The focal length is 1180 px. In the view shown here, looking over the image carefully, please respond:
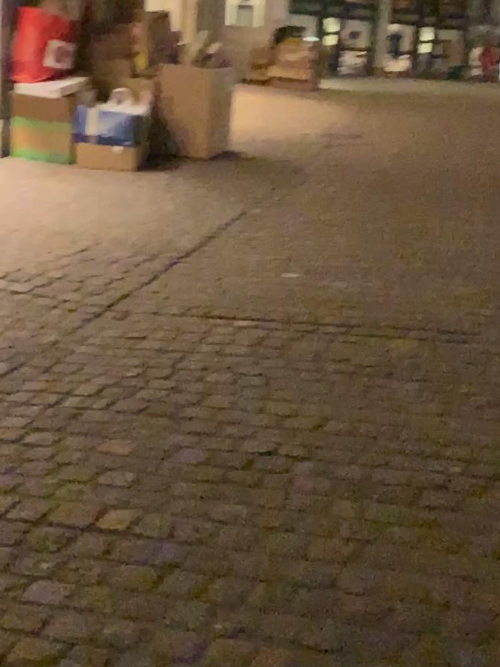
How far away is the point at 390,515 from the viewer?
9.28 feet

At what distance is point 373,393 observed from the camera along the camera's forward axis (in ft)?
11.8

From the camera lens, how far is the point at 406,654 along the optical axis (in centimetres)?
228

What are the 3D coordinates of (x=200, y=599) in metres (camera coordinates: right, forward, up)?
(-0.10, 2.49, -0.55)

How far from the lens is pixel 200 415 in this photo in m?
3.46

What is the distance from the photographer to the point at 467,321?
4.28 metres

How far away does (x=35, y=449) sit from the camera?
325cm

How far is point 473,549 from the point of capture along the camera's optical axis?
2656 millimetres

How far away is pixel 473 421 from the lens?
337cm

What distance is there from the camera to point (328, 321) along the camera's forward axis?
4.31 m
